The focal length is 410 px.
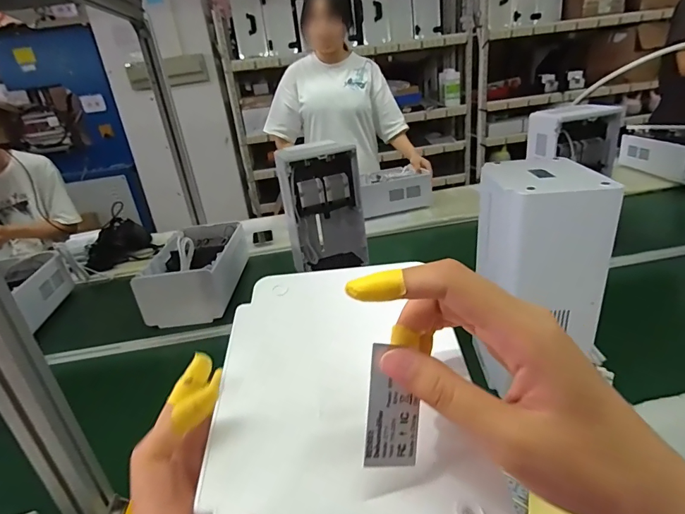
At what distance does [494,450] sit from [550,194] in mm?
456

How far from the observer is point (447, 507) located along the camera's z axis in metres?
0.180

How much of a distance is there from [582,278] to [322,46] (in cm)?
134.4

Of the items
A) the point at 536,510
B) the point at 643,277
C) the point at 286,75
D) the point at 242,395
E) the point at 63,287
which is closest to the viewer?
the point at 242,395

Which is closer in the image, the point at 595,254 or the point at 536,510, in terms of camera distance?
the point at 536,510

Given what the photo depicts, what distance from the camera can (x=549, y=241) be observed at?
562mm

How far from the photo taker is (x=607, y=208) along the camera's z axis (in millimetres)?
534

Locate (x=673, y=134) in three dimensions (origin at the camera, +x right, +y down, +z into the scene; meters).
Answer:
(1.267, -0.470, 1.565)

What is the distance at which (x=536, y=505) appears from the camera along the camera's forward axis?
48.4 centimetres

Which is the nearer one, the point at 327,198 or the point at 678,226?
the point at 327,198

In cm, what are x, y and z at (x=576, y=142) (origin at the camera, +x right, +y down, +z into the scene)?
(63.4, -31.1, 110.6)

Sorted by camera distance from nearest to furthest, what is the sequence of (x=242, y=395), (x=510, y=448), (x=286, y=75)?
(x=510, y=448) → (x=242, y=395) → (x=286, y=75)

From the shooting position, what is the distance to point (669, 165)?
145.1 cm

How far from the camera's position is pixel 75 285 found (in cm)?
126.6

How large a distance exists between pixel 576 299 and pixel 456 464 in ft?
1.612

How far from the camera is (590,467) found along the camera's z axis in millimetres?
149

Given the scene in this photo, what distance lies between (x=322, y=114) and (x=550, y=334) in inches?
61.73

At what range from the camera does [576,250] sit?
567mm

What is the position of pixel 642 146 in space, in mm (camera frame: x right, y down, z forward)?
(1152, -425, 1571)

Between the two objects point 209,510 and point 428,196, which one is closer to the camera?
point 209,510

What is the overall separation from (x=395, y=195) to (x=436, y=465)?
1.347 meters

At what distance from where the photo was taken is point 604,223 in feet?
1.784
